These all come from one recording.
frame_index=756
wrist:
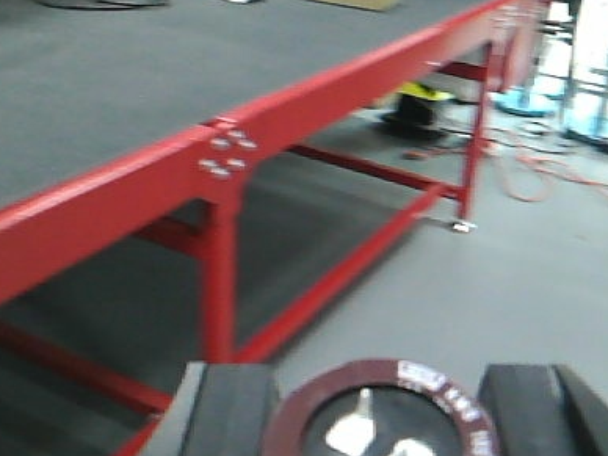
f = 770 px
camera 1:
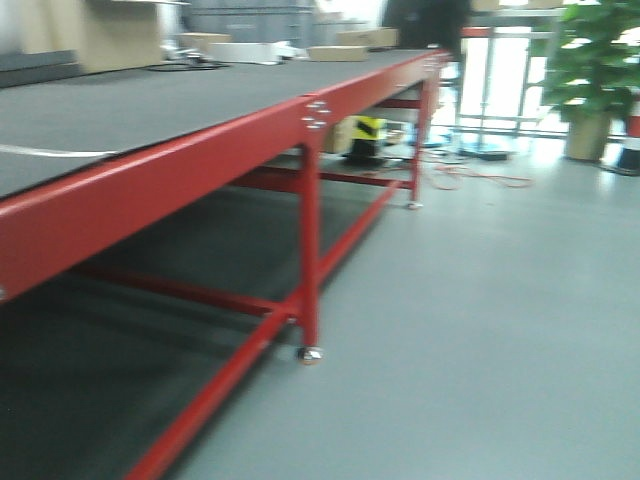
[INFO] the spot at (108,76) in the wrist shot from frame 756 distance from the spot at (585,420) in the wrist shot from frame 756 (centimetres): 113
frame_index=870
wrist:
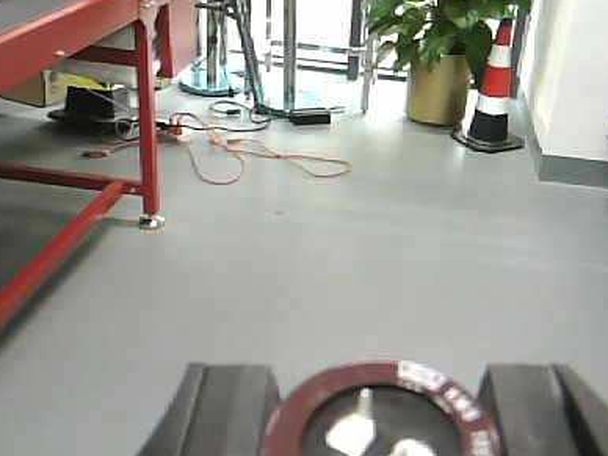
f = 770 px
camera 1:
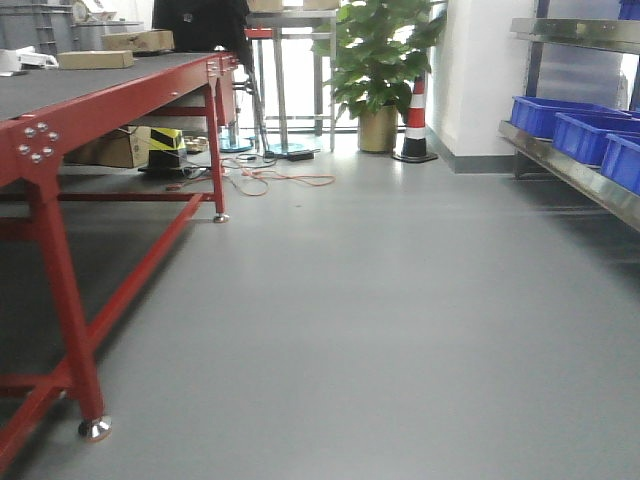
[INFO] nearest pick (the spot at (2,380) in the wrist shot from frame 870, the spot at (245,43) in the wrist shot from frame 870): spot at (2,380) in the wrist shot from frame 870
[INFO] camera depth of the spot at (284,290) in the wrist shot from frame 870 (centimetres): 213
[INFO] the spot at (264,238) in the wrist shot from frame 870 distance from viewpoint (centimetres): 237
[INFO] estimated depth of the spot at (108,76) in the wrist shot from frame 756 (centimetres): 115
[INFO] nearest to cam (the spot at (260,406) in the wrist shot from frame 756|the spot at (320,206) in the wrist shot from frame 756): spot at (260,406) in the wrist shot from frame 756
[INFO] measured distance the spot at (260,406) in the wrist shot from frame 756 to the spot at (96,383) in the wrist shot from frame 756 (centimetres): 183
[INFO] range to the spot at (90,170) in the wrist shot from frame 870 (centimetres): 270
